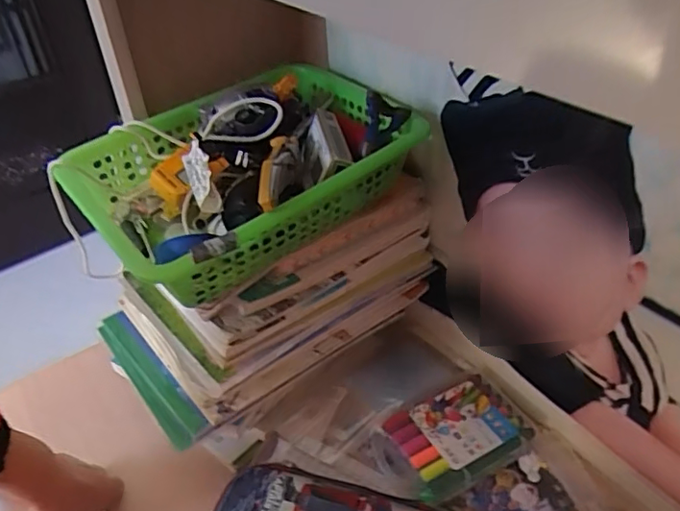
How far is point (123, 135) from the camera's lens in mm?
557

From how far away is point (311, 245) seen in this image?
52.5 cm

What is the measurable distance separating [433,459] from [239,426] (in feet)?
0.63

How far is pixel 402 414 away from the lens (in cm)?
59.7

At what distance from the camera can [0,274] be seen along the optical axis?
1.99m

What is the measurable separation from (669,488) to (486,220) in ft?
0.94

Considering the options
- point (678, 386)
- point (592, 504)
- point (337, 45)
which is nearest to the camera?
point (678, 386)

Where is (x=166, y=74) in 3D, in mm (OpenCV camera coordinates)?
(-215, -224, 710)

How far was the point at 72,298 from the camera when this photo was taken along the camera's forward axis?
6.581 ft

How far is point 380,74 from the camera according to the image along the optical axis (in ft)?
2.14

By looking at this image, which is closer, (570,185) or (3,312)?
(570,185)

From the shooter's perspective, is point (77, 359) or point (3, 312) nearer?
point (77, 359)

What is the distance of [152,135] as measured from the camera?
564 millimetres

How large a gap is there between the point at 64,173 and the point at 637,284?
493mm

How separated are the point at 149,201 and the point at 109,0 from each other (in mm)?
183

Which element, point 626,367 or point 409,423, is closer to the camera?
point 626,367

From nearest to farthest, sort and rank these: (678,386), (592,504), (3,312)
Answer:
1. (678,386)
2. (592,504)
3. (3,312)

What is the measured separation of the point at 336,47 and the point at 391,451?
0.44 meters

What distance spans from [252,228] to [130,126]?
21.1 centimetres

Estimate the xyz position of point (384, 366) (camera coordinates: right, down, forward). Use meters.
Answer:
(0.053, 0.131, 0.677)

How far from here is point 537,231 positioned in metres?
0.49

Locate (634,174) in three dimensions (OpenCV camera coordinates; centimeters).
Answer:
(21.0, -5.8, 40.8)

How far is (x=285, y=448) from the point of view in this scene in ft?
1.93
